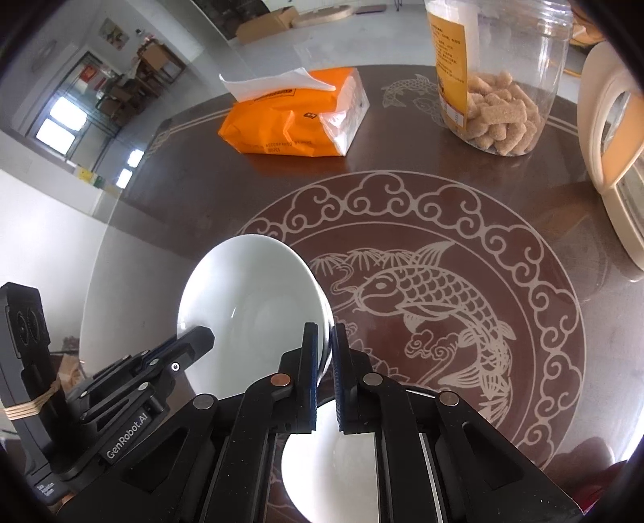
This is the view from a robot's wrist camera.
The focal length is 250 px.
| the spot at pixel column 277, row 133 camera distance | 21 centimetres. |
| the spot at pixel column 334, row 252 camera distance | 19 centimetres. |
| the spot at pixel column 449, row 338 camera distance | 14 centimetres. |
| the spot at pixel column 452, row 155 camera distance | 18 centimetres. |
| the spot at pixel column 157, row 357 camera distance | 12 centimetres. |
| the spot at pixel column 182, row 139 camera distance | 37 centimetres. |
